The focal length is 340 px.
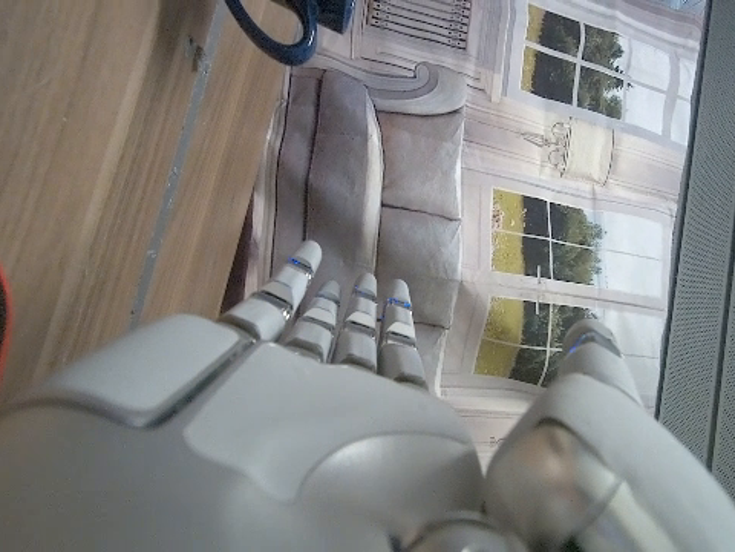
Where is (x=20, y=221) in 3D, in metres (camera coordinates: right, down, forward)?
(-0.147, -0.021, 0.166)

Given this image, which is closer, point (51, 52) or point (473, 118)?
point (51, 52)

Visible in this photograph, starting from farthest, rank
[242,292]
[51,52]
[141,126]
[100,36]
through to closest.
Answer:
[242,292], [141,126], [100,36], [51,52]

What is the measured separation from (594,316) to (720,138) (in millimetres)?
1278

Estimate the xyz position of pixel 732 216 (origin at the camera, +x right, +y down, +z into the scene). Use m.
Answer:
(1.351, -0.203, 1.105)

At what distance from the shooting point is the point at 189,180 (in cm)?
32.5

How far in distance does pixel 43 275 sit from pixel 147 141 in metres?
0.102

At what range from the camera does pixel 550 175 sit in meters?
0.648

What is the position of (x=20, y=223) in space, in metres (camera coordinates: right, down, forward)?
(-0.148, -0.021, 0.166)

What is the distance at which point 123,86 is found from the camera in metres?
0.209

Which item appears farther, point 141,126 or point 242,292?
point 242,292

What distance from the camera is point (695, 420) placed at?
1.051 m

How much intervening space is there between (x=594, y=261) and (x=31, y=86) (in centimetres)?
76.2

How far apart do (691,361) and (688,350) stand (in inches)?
1.48

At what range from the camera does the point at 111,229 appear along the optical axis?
231mm

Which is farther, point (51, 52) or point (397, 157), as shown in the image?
point (397, 157)

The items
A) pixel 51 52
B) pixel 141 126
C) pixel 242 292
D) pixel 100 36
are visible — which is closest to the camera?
pixel 51 52

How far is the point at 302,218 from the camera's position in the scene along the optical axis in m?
0.582

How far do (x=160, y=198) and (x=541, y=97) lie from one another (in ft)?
2.230

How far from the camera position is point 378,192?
1.870ft

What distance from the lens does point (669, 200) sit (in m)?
0.688

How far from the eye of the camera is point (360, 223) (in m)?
0.571

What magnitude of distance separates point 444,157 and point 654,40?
57.0 cm
